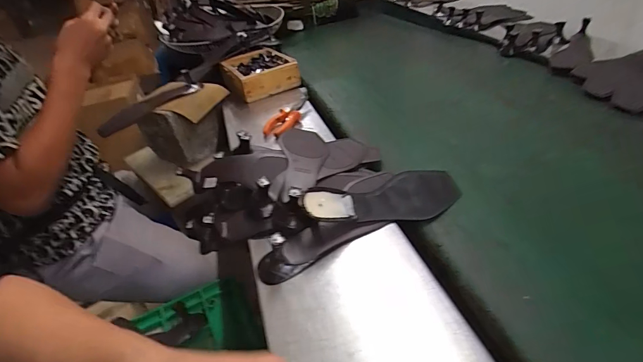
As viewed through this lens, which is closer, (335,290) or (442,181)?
(335,290)

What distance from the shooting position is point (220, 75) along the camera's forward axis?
95.3 centimetres

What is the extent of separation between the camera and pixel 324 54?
4.209ft

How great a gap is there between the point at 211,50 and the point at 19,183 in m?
0.745

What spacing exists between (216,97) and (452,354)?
0.755 m

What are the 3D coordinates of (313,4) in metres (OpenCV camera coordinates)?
(-0.035, -0.778, 1.593)

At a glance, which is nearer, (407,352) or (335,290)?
(407,352)

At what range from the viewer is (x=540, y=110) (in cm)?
73.1

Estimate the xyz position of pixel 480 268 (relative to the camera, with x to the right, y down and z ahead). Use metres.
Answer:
(0.196, 0.108, 0.446)

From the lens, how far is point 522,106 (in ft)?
2.448

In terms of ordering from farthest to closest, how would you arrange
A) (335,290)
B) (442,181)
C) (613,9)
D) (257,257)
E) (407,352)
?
(613,9)
(442,181)
(257,257)
(335,290)
(407,352)

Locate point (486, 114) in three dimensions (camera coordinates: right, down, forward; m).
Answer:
(0.330, -0.134, 0.726)

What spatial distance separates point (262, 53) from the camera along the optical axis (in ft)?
3.228

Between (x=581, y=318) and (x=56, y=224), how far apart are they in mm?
837

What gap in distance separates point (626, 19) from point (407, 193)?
1.939 m

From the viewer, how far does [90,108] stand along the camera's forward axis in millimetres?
1398

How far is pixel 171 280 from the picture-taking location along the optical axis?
724 mm

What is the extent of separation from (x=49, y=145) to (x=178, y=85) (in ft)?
1.192

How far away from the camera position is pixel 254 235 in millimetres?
508

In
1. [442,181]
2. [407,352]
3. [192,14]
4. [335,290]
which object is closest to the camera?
[407,352]

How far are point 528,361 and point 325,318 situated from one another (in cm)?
20.3

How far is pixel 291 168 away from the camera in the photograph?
559 mm
